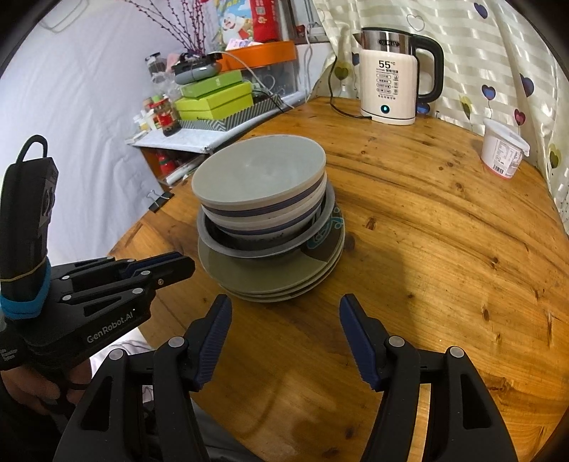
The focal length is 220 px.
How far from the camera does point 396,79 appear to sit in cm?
32.1

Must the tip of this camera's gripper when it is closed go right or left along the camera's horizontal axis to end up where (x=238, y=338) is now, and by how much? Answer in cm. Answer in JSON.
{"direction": "left", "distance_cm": 4.2}

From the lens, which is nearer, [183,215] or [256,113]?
[183,215]

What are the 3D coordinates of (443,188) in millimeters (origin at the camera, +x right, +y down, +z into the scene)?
(236, -79, 255)

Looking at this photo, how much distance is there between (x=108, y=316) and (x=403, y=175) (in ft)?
1.191

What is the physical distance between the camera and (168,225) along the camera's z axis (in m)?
0.300

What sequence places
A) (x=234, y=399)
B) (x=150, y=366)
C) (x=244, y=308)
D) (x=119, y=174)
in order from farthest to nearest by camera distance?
(x=119, y=174)
(x=244, y=308)
(x=234, y=399)
(x=150, y=366)

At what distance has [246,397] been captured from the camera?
0.145m

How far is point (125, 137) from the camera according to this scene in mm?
766

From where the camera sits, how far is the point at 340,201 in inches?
10.51

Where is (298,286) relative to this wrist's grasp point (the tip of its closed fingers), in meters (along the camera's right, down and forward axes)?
(0.011, 0.001, 0.048)

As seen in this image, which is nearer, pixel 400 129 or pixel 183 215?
pixel 183 215

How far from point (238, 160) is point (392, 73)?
15.80 inches

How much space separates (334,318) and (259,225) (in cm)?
10.3

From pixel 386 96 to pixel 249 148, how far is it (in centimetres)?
37.7

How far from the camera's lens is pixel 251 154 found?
0.202 metres

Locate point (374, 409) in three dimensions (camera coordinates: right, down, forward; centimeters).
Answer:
(7.0, 13.1, 12.2)

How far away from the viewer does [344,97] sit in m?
0.570

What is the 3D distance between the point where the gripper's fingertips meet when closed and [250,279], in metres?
0.059

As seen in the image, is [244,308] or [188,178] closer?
[244,308]

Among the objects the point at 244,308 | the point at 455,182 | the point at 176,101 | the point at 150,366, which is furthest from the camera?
the point at 176,101

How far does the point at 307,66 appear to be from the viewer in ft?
1.993

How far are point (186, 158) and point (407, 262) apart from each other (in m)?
1.070

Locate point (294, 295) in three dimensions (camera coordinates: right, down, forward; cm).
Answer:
(0.9, 4.6, 18.4)

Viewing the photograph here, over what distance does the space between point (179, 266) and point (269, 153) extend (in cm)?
13.1

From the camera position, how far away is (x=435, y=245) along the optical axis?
0.202 meters

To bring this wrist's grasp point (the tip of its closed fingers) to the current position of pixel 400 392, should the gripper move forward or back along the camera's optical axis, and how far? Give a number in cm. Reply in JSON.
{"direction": "back", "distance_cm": 8.0}
